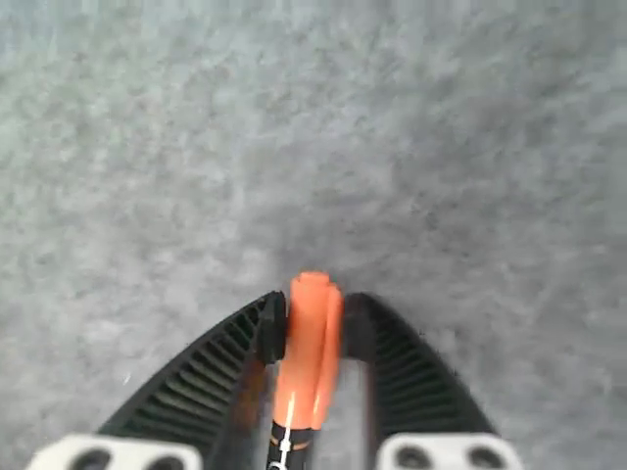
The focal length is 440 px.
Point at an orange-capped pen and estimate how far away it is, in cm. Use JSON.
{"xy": [307, 362], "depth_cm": 12.7}
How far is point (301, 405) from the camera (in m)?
0.13
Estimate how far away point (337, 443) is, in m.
0.15
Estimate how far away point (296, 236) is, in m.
0.14
